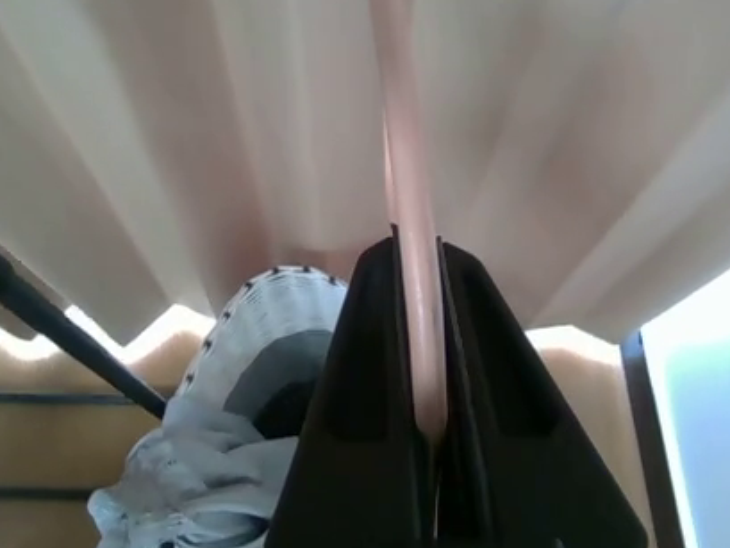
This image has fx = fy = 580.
Tell which is farther away: the surface at (725, 479) or the surface at (634, 81).
The surface at (725, 479) is the more distant one.
What is the distance between the camera and the surface at (125, 18)? No need to be exact.
Roughly 444 mm.
depth of the surface at (16, 354) relative to the surface at (304, 107), how much more
No need to be exact.
The surface at (16, 354) is farther by 439 mm.
is the camera less than 1000 mm away from the surface at (279, 327)
Yes.
For this image, determine the depth of the surface at (182, 224). No need to be exact.
Maybe 781 mm.
Length of the straight line joining the surface at (182, 224) and the surface at (279, 327)? No need to be exact.
Roughly 190 mm.
dist the surface at (634, 81) to the surface at (304, 107)? No need to be exact.
It comes to 306 mm.
